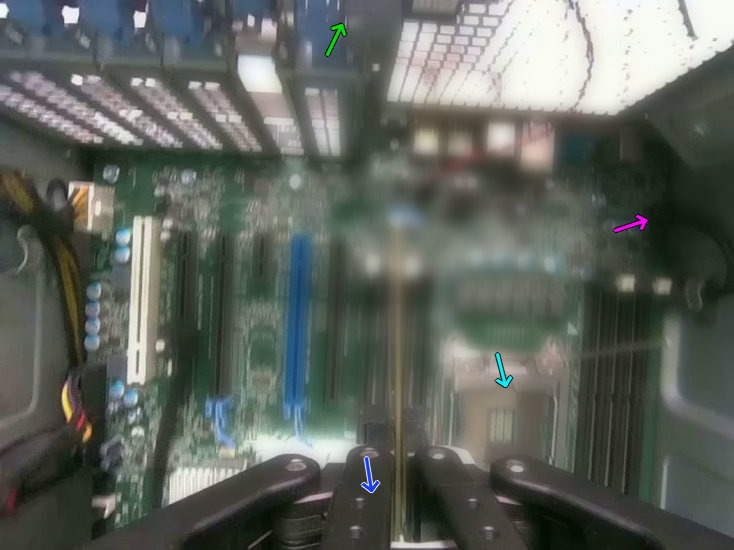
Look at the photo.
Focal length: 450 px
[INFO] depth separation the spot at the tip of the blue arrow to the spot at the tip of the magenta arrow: 0.169 m
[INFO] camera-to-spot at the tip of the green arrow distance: 0.134 m
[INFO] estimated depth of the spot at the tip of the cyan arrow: 0.253 m
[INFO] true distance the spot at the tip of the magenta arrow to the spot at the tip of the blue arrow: 0.245 m
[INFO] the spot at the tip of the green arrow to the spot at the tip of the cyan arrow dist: 0.199 m
